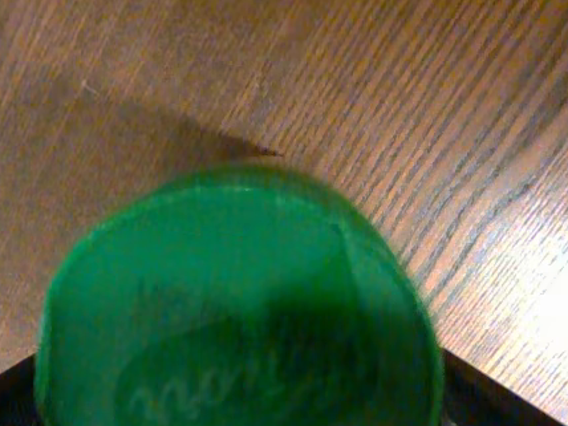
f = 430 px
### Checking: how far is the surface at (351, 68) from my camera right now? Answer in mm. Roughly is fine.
140 millimetres.

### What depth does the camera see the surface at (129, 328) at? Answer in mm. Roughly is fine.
68 millimetres.

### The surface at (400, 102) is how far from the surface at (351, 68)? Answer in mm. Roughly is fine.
19 millimetres.

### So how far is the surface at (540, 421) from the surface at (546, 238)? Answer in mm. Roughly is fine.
96 millimetres.

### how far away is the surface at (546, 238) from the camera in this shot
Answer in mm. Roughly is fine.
148 millimetres.

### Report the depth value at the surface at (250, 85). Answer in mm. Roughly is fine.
140 millimetres.

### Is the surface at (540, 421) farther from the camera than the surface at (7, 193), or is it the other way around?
The surface at (7, 193).

